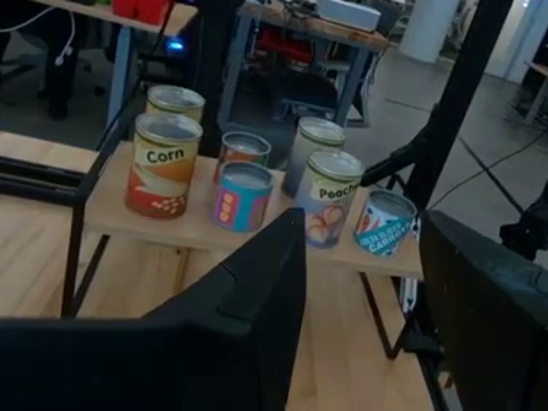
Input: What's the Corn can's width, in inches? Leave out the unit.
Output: 2.5
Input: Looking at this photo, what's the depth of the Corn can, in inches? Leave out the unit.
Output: 18.9
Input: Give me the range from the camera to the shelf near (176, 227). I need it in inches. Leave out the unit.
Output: 19.9
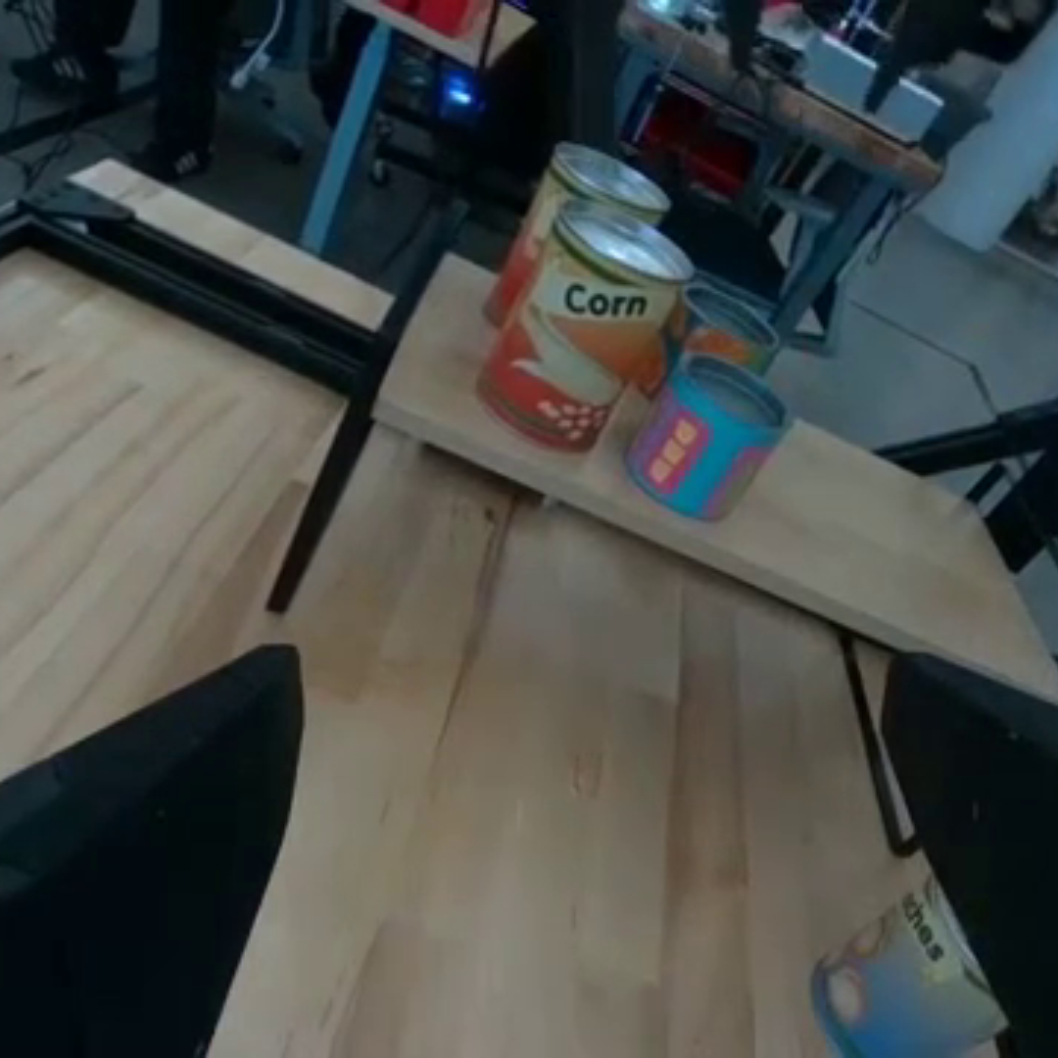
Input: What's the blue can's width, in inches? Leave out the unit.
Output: 2.3
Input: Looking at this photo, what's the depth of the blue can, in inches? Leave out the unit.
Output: 17.8
